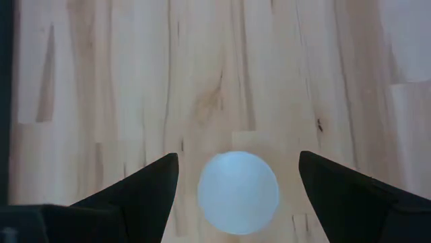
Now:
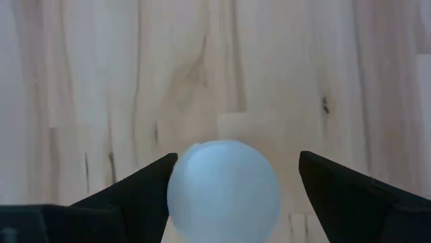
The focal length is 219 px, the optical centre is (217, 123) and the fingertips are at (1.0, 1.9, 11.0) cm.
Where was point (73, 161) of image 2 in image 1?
[113, 169]
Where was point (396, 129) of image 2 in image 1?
[377, 142]
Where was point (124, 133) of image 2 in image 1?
[156, 146]
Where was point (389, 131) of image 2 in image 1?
[372, 145]
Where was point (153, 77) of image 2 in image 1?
[180, 102]
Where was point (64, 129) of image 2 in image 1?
[107, 143]
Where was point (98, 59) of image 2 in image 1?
[136, 88]
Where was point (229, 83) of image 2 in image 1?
[241, 107]
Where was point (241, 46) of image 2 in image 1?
[251, 78]
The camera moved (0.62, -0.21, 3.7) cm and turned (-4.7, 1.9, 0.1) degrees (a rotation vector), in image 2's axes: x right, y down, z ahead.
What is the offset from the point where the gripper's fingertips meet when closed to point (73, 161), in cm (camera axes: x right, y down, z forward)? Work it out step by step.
In image 1: (113, 169)
Lens distortion: small
With the camera's turn undone = (113, 169) rotated by (4.7, -1.9, -0.1) degrees = (106, 151)
Parallax in x = 106 - 73 = 33 px
Pixels from centre = 106 - 217 = -111 px
Depth = (focal length * move right - pixels from centre * move ahead) / parallax = (219 * 0.62 - (-111) * 3.7) / 33 = (135.78 - (-410.7)) / 33 = 546.48 / 33 = 16.6 cm
Right of the camera: about -11.1 cm
Down from the camera: about 2.9 cm
Offset = (right, down, depth) - fingertips = (-11.1, 2.9, 16.6) - (1.0, 1.9, 11.0) = (-12.1, 1.0, 5.6) cm
Is that point where the fingertips would close? no
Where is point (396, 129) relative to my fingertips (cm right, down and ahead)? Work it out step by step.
In image 1: (377, 142)
Lens distortion: small
With the camera's turn undone = (377, 142) rotated by (4.7, -1.9, -0.1) degrees = (366, 123)
Parallax in x = 366 - 396 = -30 px
Pixels from centre = 366 - 217 = 149 px
Depth = (focal length * move right - pixels from centre * move ahead) / parallax = (219 * 0.62 - 149 * 3.7) / (-30) = (135.78 - 551.3) / (-30) = -415.52 / (-30) = 13.9 cm
Right of the camera = (x - centre x) * depth / focal length = (396 - 217) * 13.9 / 219 = 11.4 cm
Down from the camera = (y - centre y) * depth / focal length = (129 - 123) * 13.9 / 219 = 0.4 cm
Offset = (right, down, depth) - fingertips = (11.4, 0.4, 13.9) - (1.0, 1.9, 11.0) = (10.4, -1.5, 2.9) cm
Is that point where the fingertips would close? no
